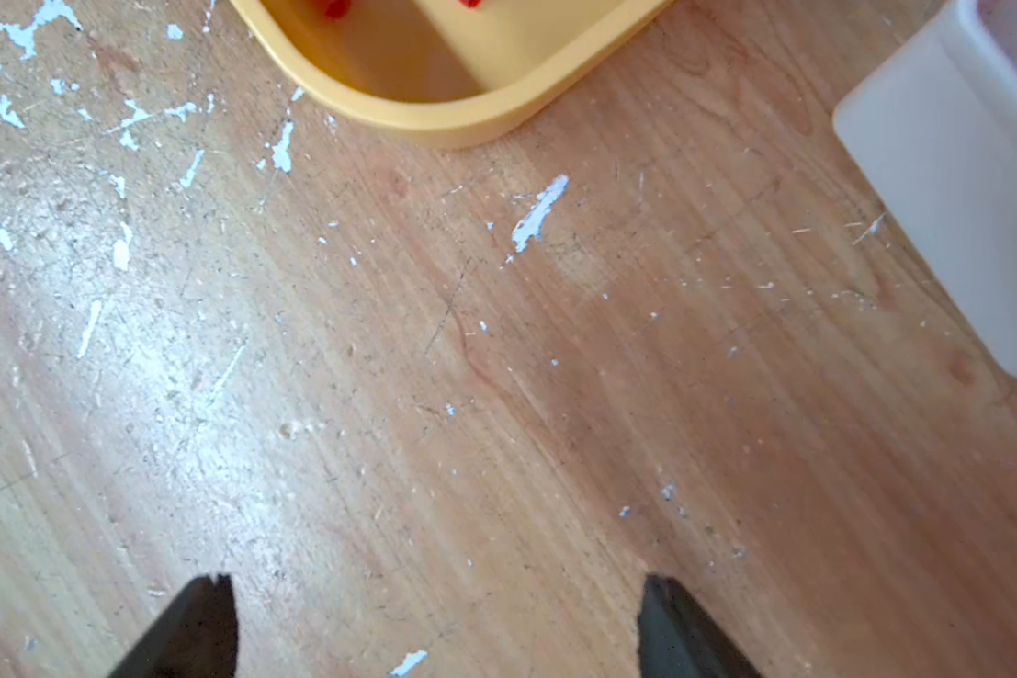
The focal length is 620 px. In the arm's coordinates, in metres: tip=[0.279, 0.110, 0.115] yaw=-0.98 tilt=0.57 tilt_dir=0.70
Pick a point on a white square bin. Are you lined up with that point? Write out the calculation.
White square bin: pixel (969, 224)
Where the gripper would land: (474, 473)
Offset right in the image ≈ 0.131 m
Offset up in the image ≈ 0.069 m
Image right, in the arm's axes = (cos(yaw), sin(yaw)) = (cos(-0.98), sin(-0.98)) = (0.557, -0.830)
Image up, in the arm's axes = (-sin(yaw), cos(yaw)) = (0.830, 0.557)
Move = offset right × image right + offset up × image up = 0.131 × (0.557, -0.830) + 0.069 × (0.830, 0.557) = (0.130, -0.070) m
New position = tip + move = (0.279, 0.110) + (0.130, -0.070) = (0.409, 0.040) m
Length of the move = √(0.130² + (-0.070)²) = 0.148 m
Lined up (within 0.02 m)? 0.148 ≥ 0.02, so no
